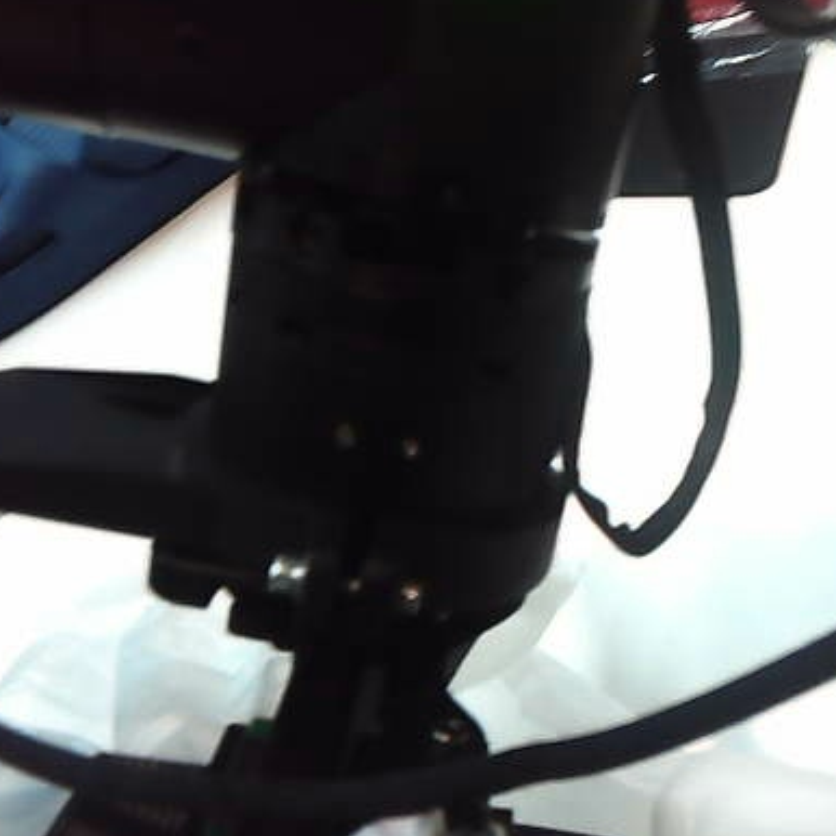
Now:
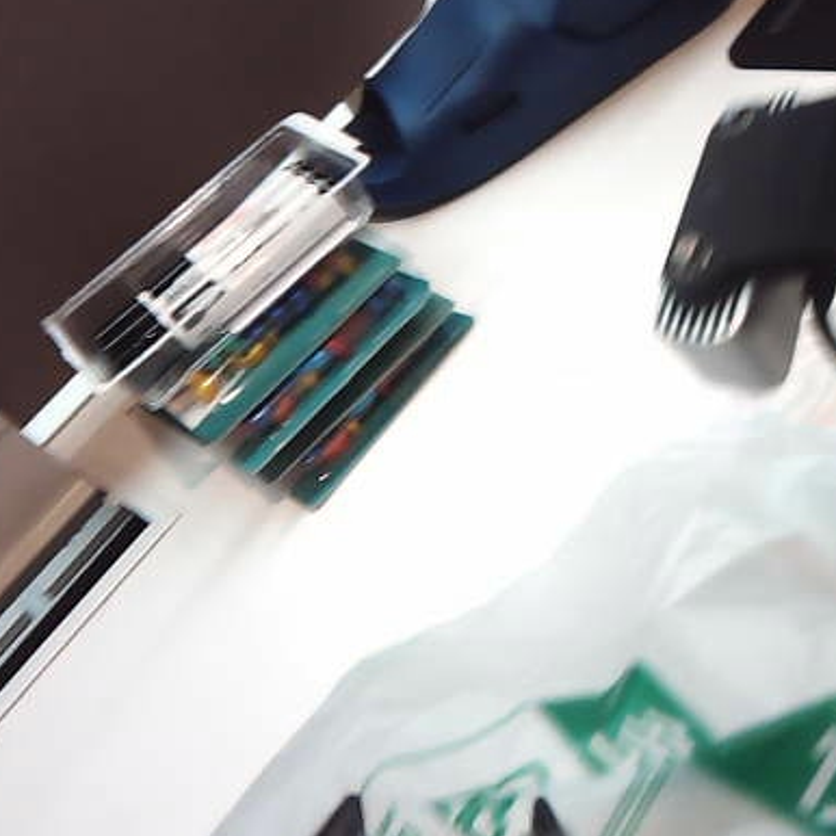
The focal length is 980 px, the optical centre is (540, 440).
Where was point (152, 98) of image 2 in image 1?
out of view
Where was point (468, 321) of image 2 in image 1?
hidden
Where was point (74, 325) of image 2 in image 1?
out of view
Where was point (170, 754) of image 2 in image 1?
out of view
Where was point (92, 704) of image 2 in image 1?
out of view
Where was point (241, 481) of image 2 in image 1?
out of view
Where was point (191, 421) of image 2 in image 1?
out of view
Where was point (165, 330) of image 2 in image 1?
out of view
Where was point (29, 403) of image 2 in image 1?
out of view
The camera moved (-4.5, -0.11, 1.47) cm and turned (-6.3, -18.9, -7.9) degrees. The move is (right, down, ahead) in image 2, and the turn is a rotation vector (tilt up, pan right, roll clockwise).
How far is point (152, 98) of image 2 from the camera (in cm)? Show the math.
Match in image 1: out of view, so can't triangulate
Depth by eye ≈ 57.8 cm
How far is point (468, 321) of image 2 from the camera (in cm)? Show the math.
Match in image 1: hidden, so can't triangulate
Depth by eye ≈ 50.2 cm
